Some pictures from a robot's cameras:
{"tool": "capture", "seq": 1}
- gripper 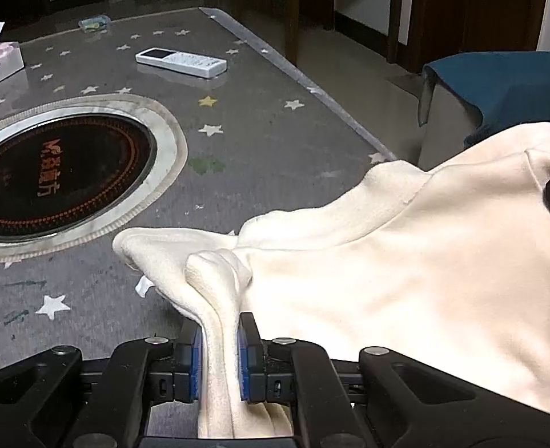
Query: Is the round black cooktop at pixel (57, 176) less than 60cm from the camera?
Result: yes
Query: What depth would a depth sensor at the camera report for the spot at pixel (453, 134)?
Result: I'd estimate 111.4cm.
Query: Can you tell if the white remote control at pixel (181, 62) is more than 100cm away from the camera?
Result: no
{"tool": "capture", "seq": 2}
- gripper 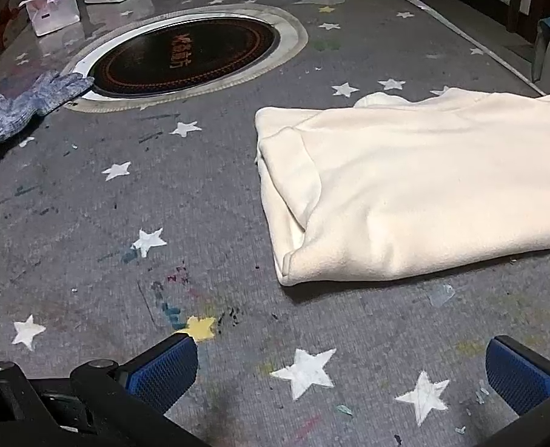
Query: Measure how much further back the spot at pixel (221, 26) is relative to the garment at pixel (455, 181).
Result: I'd say 31.4cm.
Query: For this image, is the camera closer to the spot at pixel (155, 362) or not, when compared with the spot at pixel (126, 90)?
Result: yes
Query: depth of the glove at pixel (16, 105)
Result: Its depth is about 43.6cm.
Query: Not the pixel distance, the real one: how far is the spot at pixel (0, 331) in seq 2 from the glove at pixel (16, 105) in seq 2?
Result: Approximately 30.5cm.
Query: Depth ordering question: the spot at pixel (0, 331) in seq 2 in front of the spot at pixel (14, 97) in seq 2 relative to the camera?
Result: yes
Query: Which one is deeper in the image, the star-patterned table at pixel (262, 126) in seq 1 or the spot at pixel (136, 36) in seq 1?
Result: The spot at pixel (136, 36) in seq 1 is the farther one.
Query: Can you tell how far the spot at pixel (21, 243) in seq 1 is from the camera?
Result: The depth is 32.8cm.
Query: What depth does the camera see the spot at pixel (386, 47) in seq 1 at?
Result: Approximately 252.3cm.
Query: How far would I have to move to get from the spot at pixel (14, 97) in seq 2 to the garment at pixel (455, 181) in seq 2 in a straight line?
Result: roughly 52.3cm
